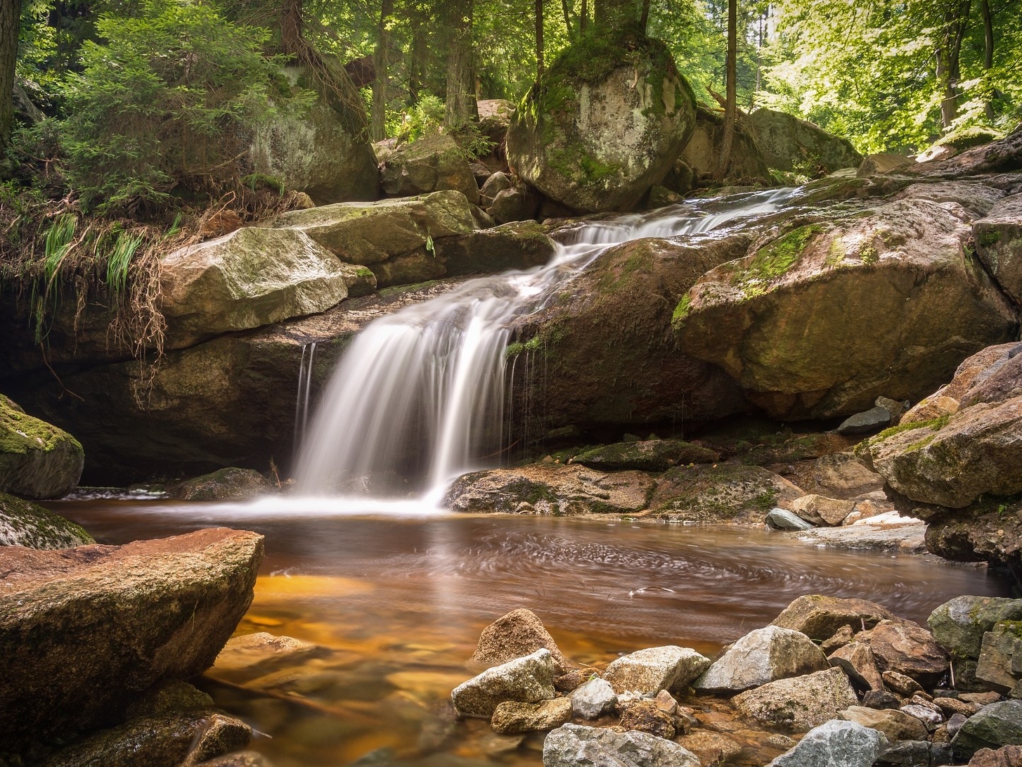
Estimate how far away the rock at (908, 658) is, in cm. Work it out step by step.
Opposite edges: (857, 633), (947, 669)
Real size: about 36.8 cm
Size in pixels = sqrt((947 - 857)^2 + (669 - 633)^2) = 97 px
Focal length: about 720 px
Distance from the camera = focal length * real size / size in pixels = 720 * 36.8 / 97 = 273.2 cm
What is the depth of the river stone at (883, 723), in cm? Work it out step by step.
Opposite edges: (851, 706), (926, 739)
Real size: about 25.9 cm
Size in pixels = sqrt((926 - 851)^2 + (739 - 706)^2) = 82 px
Distance from the camera = focal length * real size / size in pixels = 720 * 25.9 / 82 = 227.4 cm
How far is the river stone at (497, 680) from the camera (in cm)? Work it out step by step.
Opposite edges: (454, 706), (553, 668)
Real size: about 37.3 cm
Size in pixels = sqrt((553 - 454)^2 + (706 - 668)^2) = 106 px
Distance from the camera = focal length * real size / size in pixels = 720 * 37.3 / 106 = 253.4 cm
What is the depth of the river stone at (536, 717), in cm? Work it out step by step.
Opposite edges: (491, 718), (572, 712)
Real size: about 27.3 cm
Size in pixels = sqrt((572 - 491)^2 + (718 - 712)^2) = 81 px
Distance from the camera = focal length * real size / size in pixels = 720 * 27.3 / 81 = 242.7 cm
